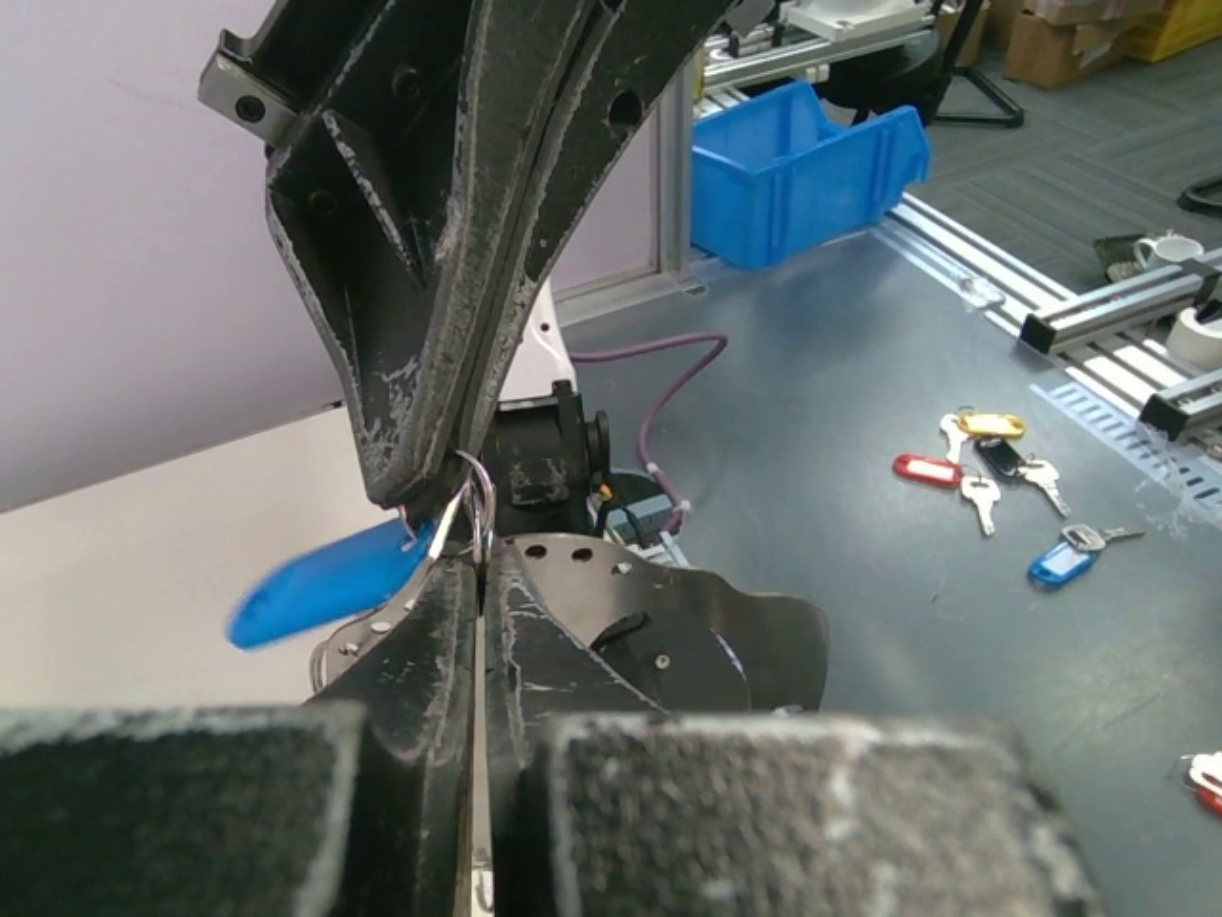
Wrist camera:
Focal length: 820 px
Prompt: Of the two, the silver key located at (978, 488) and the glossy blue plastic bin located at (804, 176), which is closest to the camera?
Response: The silver key sits closer.

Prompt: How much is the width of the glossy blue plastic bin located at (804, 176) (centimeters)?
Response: The glossy blue plastic bin located at (804, 176): about 23.2 cm.

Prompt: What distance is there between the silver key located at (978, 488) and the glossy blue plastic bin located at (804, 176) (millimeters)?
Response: I'd say 348 mm.

